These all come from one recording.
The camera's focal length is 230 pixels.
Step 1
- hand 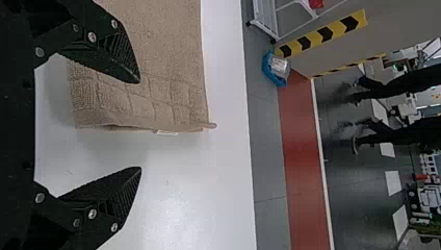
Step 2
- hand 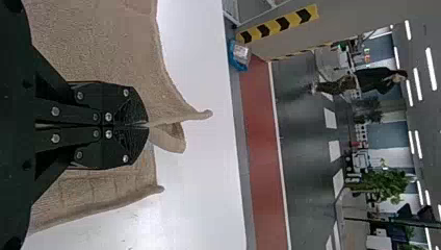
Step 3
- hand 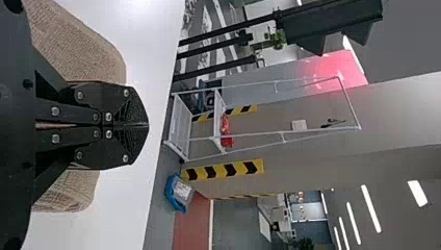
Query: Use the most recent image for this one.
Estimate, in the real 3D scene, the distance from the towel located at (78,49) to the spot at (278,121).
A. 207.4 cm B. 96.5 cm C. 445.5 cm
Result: A. 207.4 cm
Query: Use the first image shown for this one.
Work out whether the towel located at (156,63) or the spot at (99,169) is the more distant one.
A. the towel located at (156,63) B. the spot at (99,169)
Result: A. the towel located at (156,63)
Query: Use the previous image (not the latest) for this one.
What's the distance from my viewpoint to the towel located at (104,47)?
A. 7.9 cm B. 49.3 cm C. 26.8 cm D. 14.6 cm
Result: C. 26.8 cm
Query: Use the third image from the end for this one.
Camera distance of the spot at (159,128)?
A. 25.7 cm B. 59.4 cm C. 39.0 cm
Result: A. 25.7 cm
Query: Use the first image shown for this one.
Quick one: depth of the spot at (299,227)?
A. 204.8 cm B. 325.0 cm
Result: A. 204.8 cm
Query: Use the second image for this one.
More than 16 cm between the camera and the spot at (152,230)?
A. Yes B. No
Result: A. Yes
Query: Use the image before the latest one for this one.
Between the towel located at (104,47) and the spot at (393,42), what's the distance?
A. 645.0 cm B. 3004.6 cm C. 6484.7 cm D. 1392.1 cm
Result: D. 1392.1 cm
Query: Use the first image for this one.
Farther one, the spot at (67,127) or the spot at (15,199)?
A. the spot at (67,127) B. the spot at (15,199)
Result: A. the spot at (67,127)
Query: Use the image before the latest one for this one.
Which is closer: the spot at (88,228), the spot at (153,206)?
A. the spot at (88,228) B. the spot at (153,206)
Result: A. the spot at (88,228)
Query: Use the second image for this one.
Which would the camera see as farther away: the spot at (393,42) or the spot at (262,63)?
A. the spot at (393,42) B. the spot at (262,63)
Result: A. the spot at (393,42)
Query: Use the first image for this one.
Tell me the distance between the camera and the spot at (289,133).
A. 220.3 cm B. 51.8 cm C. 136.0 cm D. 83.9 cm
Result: A. 220.3 cm
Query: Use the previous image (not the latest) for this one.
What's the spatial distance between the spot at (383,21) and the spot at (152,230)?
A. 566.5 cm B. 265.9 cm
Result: B. 265.9 cm
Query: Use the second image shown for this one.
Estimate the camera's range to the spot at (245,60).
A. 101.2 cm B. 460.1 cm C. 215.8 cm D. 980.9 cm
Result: C. 215.8 cm
